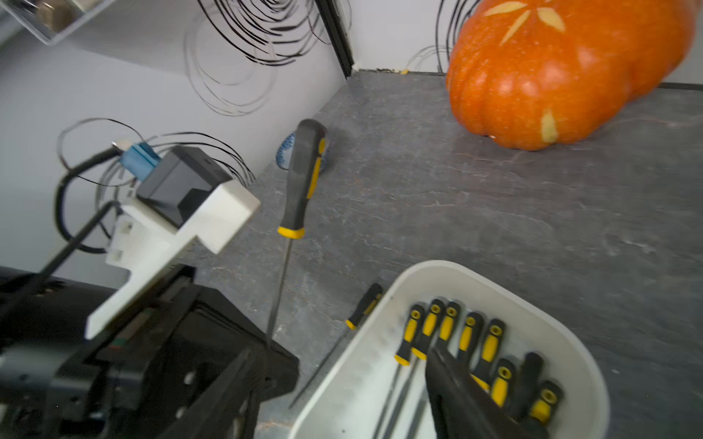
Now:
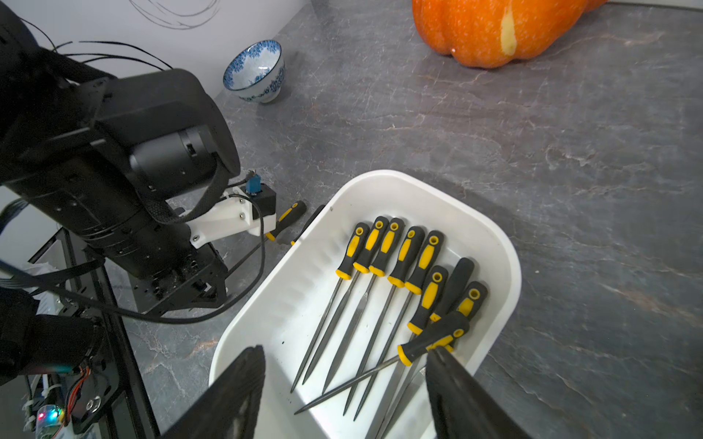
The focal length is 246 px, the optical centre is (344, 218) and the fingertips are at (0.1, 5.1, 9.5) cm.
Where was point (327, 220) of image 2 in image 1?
[387, 308]
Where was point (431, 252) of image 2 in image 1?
[495, 343]
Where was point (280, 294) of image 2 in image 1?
[343, 382]
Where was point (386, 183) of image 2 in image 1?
[443, 272]
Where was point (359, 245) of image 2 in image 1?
[416, 330]
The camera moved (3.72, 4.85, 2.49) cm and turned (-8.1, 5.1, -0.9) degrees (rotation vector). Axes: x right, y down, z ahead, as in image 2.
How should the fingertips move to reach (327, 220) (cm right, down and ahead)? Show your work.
In image 1: (387, 308)
Lens distortion: small, but non-square pixels can throw off triangulation
Estimated depth ≈ 24.2 cm
Right of the camera = (x − centre x) × depth / focal length = (327 − 344) × 24.2 / 246 = -1.7 cm
Down from the camera = (y − centre y) × depth / focal length = (220 − 218) × 24.2 / 246 = 0.2 cm
From the fingertips = (right, down, depth) − fingertips = (-1.7, 0.2, 24.2) − (0.1, 5.1, 9.5) = (-1.8, -4.9, 14.7) cm
If I closed now, would that point be between the fingertips? no
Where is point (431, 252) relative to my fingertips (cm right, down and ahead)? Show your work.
In image 1: (495, 343)
Lens distortion: small, but non-square pixels can throw off triangulation
Estimated depth ≈ 23.6 cm
Right of the camera ≈ 8.4 cm
Down from the camera ≈ 3.0 cm
From the fingertips = (right, down, depth) − fingertips = (8.4, 3.0, 23.6) − (0.1, 5.1, 9.5) = (8.3, -2.1, 14.1) cm
If I closed now, would that point be between the fingertips? no
